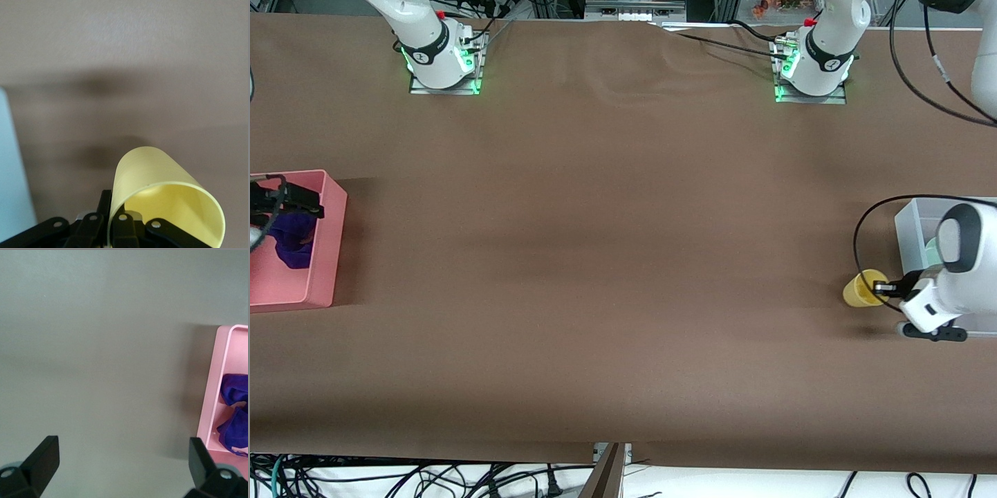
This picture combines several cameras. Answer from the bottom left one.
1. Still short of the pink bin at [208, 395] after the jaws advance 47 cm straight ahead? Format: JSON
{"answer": false}
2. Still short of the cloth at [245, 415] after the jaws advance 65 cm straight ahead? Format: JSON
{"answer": false}
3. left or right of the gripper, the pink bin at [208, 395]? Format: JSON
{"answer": "right"}
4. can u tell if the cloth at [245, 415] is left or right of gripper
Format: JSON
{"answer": "right"}
